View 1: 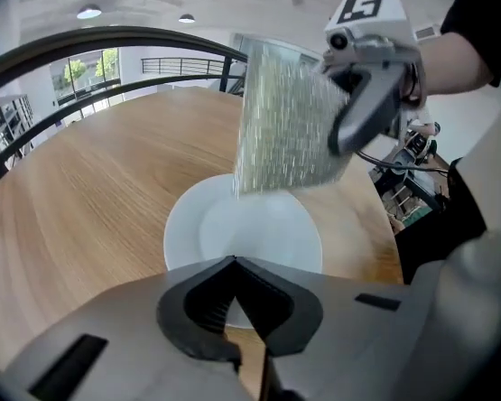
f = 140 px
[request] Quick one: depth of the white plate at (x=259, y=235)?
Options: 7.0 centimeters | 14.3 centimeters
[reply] 14.3 centimeters
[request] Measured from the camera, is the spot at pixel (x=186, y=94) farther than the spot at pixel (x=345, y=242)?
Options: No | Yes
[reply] Yes
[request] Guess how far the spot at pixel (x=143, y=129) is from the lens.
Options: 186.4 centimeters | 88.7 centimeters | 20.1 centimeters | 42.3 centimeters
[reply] 20.1 centimeters
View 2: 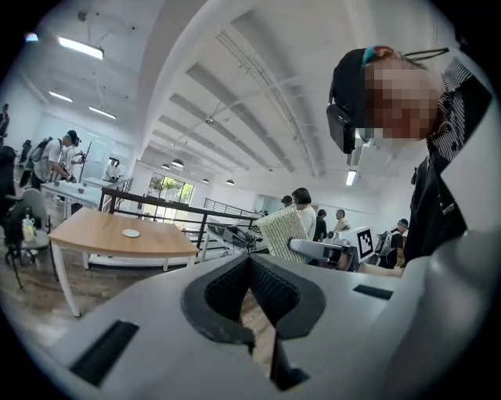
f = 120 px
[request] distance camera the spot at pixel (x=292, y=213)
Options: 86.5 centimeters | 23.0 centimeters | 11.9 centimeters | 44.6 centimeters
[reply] 23.0 centimeters
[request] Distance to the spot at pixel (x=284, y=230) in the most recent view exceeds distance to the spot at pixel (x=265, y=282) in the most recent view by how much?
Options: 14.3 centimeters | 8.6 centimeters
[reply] 14.3 centimeters
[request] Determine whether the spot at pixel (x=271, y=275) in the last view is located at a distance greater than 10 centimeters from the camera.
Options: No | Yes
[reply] No
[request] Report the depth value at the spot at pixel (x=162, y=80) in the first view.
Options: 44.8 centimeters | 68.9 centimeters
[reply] 44.8 centimeters
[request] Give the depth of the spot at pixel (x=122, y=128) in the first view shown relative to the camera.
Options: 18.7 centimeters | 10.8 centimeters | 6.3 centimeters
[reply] 18.7 centimeters
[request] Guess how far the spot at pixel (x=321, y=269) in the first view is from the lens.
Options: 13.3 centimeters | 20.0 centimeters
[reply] 13.3 centimeters
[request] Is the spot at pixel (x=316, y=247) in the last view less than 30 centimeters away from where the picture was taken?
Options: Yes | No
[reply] Yes
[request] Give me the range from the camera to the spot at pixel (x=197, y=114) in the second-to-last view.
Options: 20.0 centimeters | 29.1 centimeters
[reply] 29.1 centimeters
